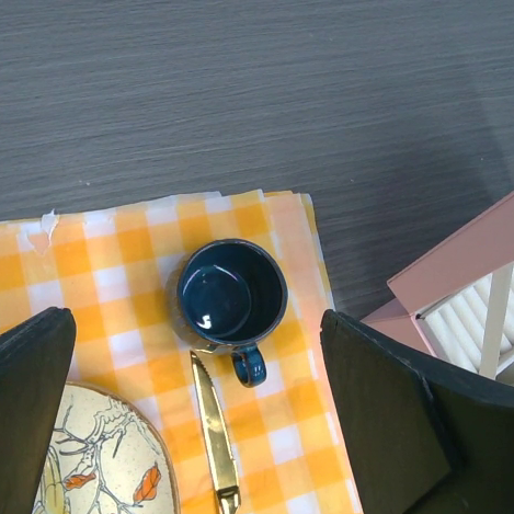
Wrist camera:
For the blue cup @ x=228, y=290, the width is eight centimetres.
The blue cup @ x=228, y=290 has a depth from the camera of thirty-five centimetres.
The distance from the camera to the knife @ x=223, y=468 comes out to thirty-two centimetres.
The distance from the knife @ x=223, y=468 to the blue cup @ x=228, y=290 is thirteen centimetres.
